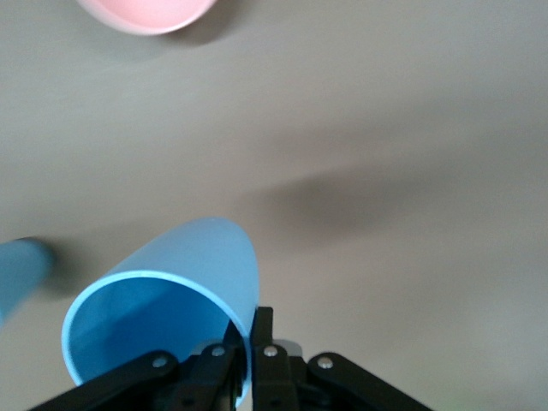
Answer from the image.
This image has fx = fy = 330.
Q1. Is pixel column 523, row 204 or is pixel column 329, row 70 the farther one from the camera?
A) pixel column 329, row 70
B) pixel column 523, row 204
A1. B)

Q2. I'm trying to figure out if pixel column 76, row 138 or pixel column 30, row 381 is closer to the camera. Which?
A) pixel column 76, row 138
B) pixel column 30, row 381
A2. A)

Q3. Which one is deeper in the image, pixel column 181, row 51 or pixel column 192, row 198?
A) pixel column 181, row 51
B) pixel column 192, row 198
A3. B)

Q4. is pixel column 107, row 166 closer than 50 centimetres to the camera
A) No
B) Yes
A4. B)

